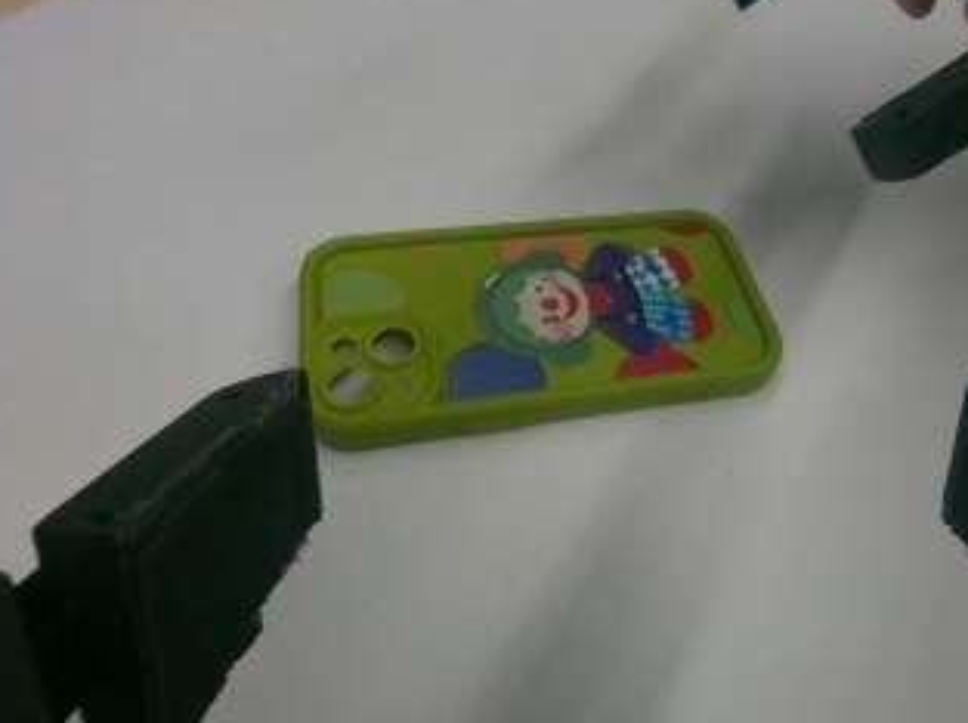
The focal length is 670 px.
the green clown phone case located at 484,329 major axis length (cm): 14.8
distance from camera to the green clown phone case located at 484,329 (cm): 21.3
